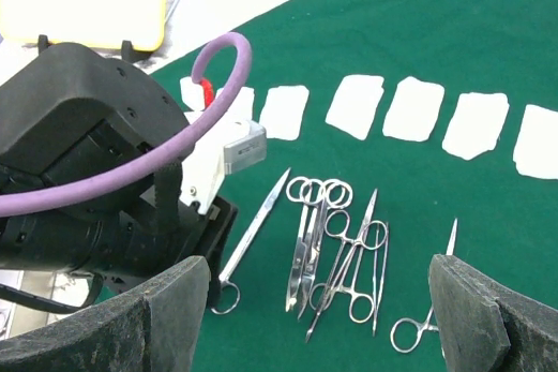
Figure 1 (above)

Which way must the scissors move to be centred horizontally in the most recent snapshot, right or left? left
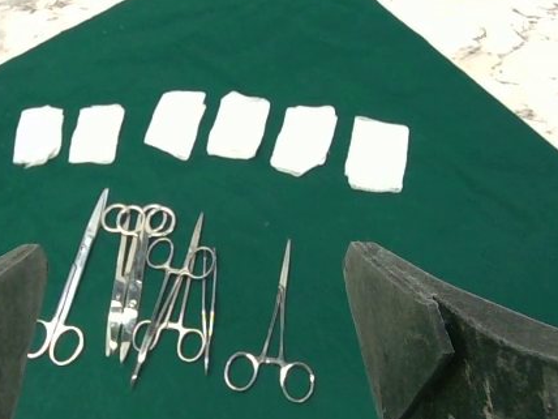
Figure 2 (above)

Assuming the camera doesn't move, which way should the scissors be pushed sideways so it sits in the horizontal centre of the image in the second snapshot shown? right
